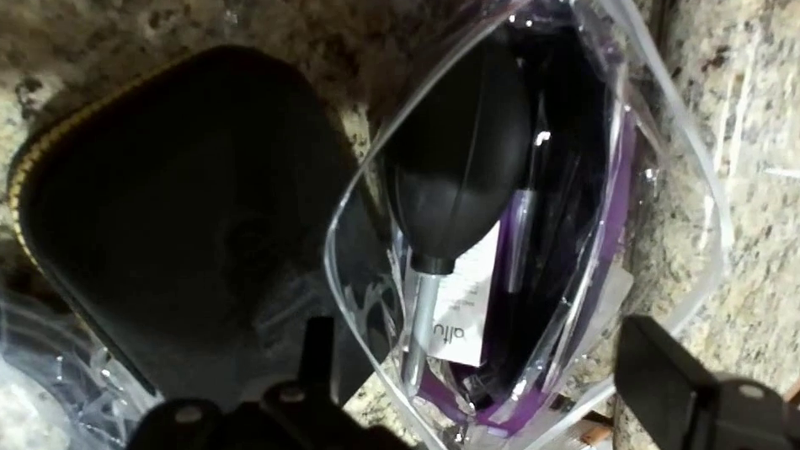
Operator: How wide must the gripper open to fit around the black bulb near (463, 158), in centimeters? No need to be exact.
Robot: 7 centimeters
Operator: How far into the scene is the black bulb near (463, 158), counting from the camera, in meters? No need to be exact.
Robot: 0.22 meters
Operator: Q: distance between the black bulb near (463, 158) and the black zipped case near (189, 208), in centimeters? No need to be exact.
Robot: 10 centimeters
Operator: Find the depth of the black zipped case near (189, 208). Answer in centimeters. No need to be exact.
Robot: 18 centimeters
